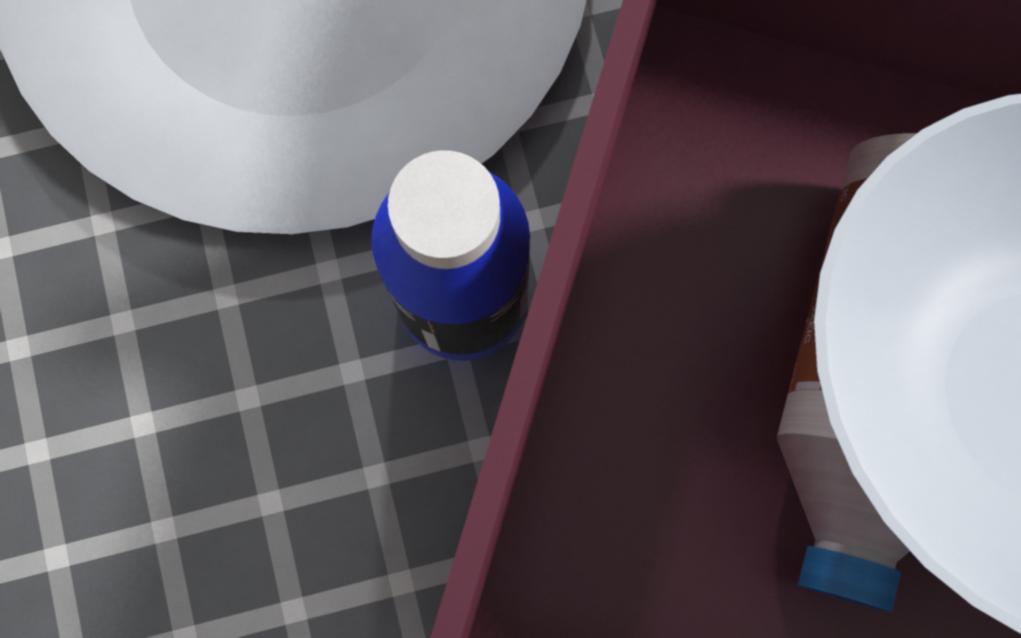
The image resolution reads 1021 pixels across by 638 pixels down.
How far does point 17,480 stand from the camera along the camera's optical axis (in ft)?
1.43

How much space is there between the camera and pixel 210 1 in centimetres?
46.6

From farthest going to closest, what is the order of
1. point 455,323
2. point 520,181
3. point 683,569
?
point 520,181 > point 683,569 > point 455,323

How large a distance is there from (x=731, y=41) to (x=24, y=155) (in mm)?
272

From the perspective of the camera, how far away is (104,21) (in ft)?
1.51

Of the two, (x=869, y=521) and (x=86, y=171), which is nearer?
(x=869, y=521)

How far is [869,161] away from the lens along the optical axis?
404mm

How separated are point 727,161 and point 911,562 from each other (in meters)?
0.16

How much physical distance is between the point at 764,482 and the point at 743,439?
0.054 ft

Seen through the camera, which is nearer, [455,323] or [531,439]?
[455,323]

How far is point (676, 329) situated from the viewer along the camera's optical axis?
44.3 cm

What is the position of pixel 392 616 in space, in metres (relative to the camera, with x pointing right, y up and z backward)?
(-0.042, -0.105, -0.427)

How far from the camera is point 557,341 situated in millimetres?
442

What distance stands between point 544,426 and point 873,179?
5.93 inches

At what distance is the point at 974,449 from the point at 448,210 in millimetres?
170

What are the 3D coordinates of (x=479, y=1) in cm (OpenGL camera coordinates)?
(-1.2, 12.1, -46.3)

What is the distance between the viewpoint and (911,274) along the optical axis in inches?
14.48

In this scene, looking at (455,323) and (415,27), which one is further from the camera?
(415,27)

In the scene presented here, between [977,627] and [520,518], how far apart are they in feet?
0.54

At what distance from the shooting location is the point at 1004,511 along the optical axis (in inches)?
13.77

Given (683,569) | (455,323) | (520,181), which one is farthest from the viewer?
(520,181)

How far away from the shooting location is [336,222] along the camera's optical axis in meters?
0.44

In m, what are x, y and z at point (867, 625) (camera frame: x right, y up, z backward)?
(0.124, -0.107, -0.423)
